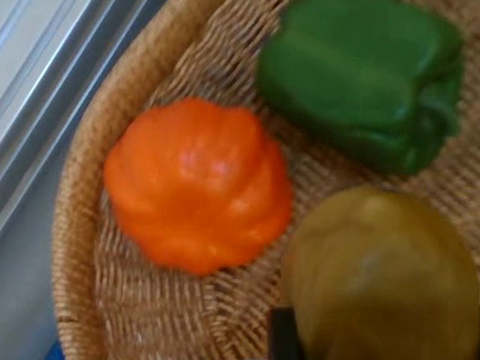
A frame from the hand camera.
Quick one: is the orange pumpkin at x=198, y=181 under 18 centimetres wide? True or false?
True
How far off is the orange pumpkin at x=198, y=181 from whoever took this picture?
31.2 centimetres
